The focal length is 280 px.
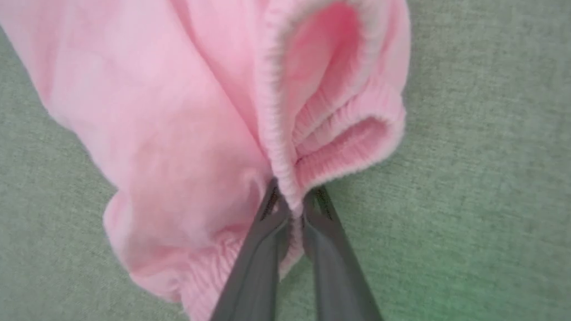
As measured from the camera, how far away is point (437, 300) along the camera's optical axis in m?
0.089

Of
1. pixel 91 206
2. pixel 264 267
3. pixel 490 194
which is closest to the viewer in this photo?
pixel 264 267

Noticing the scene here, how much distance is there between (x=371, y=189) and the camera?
0.313 feet

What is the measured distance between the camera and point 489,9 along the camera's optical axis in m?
0.092

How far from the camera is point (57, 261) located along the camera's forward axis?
0.134 m

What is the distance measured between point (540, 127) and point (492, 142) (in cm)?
1.6

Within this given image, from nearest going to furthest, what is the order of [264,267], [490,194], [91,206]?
[264,267], [490,194], [91,206]

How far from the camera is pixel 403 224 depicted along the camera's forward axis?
92mm

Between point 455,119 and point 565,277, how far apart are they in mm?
58

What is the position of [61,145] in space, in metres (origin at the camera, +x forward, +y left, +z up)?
(0.133, 0.107, 0.007)

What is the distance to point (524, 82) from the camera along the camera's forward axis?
0.086m

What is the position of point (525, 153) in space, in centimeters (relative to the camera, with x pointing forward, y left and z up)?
(8.4, -7.8, 0.2)

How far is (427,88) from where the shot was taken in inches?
3.68

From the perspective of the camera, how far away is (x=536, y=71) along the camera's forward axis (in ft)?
0.282

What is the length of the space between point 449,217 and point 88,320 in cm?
15.8

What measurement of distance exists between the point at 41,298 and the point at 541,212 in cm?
21.3

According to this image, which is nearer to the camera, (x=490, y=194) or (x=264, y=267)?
(x=264, y=267)

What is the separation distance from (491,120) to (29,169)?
204 mm

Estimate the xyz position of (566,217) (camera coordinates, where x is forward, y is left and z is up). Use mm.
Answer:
(80, -88, -18)

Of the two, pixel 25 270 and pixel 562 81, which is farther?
pixel 25 270

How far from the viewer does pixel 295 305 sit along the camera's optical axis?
10.2cm

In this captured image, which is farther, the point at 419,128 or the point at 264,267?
the point at 419,128
